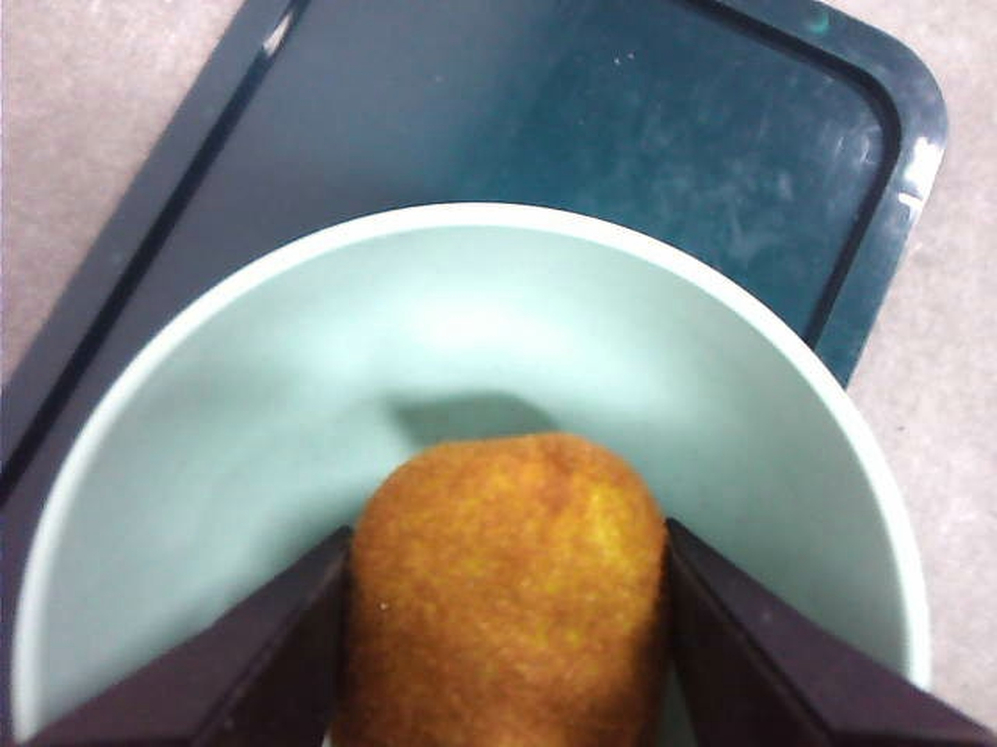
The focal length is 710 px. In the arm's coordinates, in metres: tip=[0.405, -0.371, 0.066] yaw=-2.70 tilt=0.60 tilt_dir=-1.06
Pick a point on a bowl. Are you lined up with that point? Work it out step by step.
Bowl: pixel (396, 333)
Where the gripper would land, going straight down: (516, 544)
Offset right in the picture ≈ -0.023 m
Offset up in the picture ≈ 0.040 m
Picture right, in the arm's axes = (cos(yaw), sin(yaw)) = (cos(-2.70), sin(-2.70)) = (-0.904, -0.427)
Picture up, in the arm's axes = (-sin(yaw), cos(yaw)) = (0.427, -0.904)
Move = offset right · picture right + offset up · picture up = -0.023 · (-0.904, -0.427) + 0.040 · (0.427, -0.904) = (0.038, -0.026) m
Target = tip + move = (0.405, -0.371) + (0.038, -0.026) = (0.443, -0.397) m
Distance to move = √(0.038² + (-0.026)²) = 0.046 m
Lined up (within 0.02 m)? 0.046 ≥ 0.02, so no
